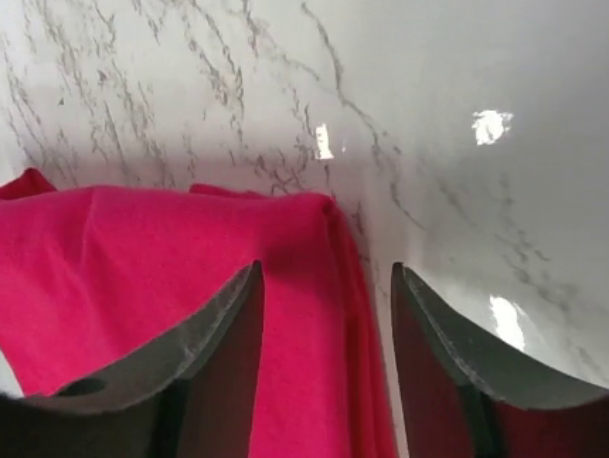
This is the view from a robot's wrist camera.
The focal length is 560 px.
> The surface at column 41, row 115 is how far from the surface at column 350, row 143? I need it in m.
~0.176 m.
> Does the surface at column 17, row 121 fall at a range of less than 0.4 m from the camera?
Yes.
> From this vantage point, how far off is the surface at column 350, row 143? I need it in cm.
~15.8 cm.
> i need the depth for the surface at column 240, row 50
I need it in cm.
~17.3 cm.
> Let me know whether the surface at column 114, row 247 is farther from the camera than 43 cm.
No.
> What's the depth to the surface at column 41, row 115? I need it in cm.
~26.4 cm.
